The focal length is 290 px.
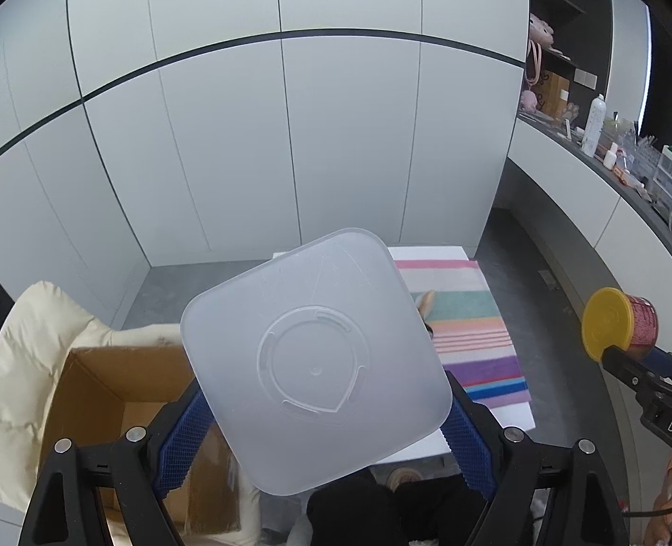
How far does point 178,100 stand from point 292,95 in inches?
17.24

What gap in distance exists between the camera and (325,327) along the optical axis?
9.4 cm

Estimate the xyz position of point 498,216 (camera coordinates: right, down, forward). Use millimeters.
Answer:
(1136, -415, 1784)

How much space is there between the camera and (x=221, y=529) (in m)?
0.277

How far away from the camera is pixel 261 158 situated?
1.056m

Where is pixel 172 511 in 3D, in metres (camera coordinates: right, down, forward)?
(-0.297, 0.431, 0.331)

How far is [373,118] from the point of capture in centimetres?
95.7

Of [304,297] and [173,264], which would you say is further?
[173,264]

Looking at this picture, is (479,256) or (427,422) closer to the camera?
(427,422)

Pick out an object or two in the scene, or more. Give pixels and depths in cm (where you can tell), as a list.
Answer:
- cream padded jacket (9, 369)
- open cardboard box (104, 402): 41.1 cm
- frosted white square container (313, 355): 9.2 cm

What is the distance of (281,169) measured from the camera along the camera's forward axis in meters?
1.095

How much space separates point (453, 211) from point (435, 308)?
30.42 inches

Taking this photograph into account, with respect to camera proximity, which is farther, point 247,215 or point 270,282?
point 247,215

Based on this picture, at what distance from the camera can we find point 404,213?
126.3 cm

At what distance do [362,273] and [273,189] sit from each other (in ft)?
3.776

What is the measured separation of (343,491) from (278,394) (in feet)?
1.282

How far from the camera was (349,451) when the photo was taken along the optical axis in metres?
0.085

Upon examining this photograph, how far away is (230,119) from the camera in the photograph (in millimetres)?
929
